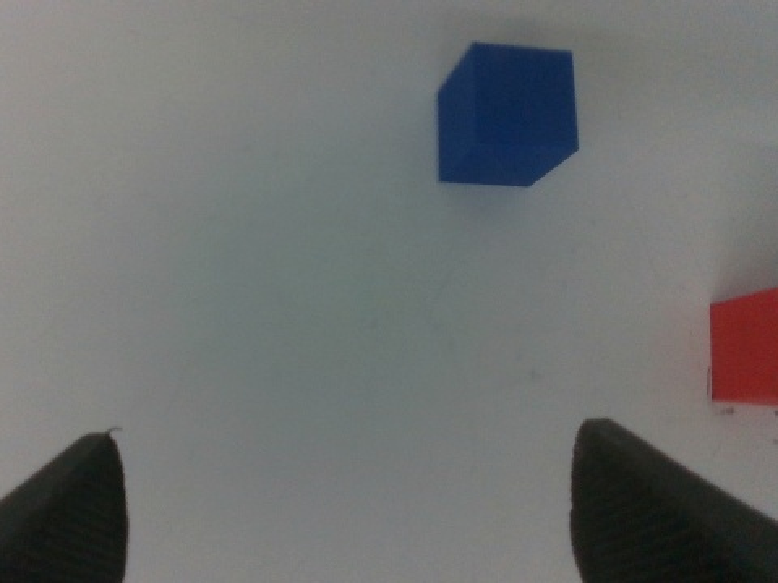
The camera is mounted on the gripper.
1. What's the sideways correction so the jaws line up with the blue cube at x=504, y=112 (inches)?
right by 3 inches
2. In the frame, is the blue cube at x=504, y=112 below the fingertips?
no
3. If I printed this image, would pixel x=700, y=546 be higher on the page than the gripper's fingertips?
no
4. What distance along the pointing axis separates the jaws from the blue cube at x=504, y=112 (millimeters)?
roughly 242 millimeters
